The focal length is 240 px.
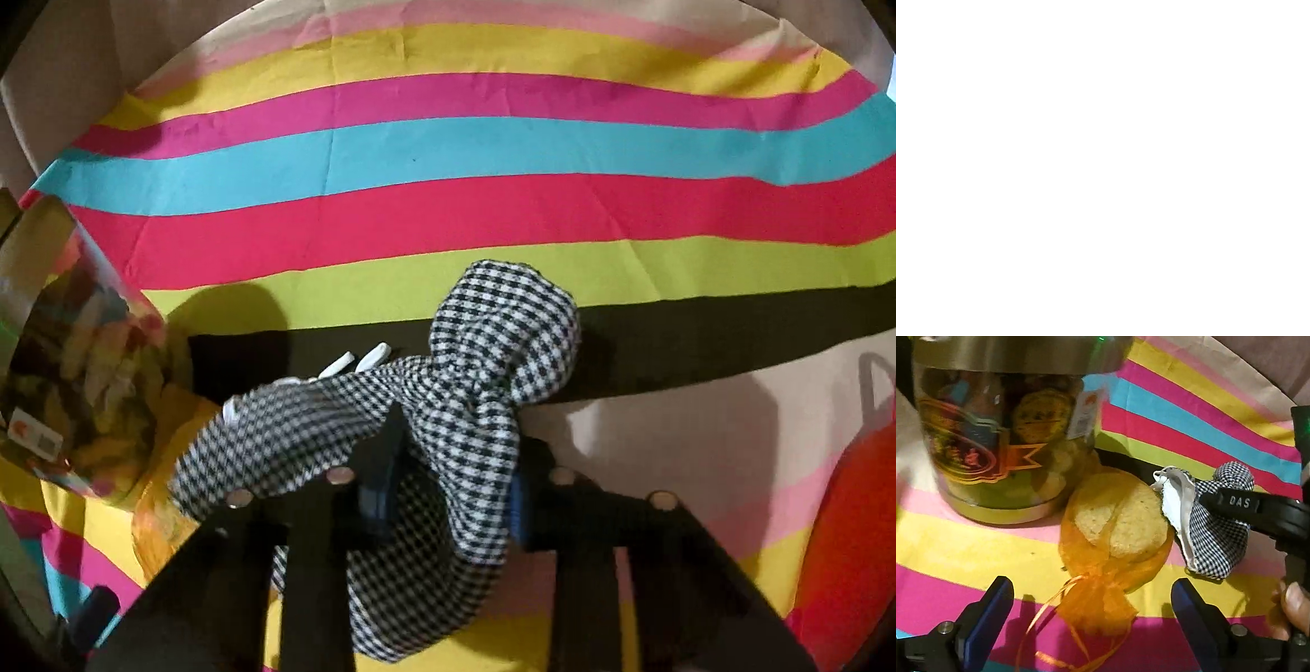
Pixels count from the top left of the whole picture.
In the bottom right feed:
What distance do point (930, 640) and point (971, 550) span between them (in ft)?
0.293

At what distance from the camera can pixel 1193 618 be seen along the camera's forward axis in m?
0.087

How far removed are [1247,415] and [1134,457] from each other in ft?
1.105

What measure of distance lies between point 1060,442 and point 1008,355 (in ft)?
0.183

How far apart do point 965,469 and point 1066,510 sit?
7.4cm

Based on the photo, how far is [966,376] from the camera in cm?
7.9

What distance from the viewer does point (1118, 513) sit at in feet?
0.569

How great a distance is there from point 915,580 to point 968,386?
0.121 m

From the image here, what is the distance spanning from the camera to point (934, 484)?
15.7cm

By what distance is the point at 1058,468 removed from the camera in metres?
0.144

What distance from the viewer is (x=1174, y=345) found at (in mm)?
335

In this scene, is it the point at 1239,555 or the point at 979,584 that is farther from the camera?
the point at 1239,555

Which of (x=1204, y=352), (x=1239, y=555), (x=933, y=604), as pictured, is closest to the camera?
(x=933, y=604)

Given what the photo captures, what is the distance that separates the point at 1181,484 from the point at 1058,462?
0.346ft

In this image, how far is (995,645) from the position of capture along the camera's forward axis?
0.108 meters

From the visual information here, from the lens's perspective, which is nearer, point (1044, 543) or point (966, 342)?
point (966, 342)

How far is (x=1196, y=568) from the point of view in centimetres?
17.2

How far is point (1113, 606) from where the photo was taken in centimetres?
12.3

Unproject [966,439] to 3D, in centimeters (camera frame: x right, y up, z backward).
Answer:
(-6.8, 3.3, -10.2)

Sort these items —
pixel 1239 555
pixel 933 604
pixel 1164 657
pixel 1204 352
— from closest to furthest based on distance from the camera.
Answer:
pixel 933 604 → pixel 1164 657 → pixel 1239 555 → pixel 1204 352

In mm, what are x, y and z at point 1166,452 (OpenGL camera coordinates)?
(83, 68, -298)

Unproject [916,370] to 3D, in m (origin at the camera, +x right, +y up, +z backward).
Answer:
(-0.097, 0.072, -0.081)

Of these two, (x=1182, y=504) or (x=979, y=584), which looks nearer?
(x=979, y=584)
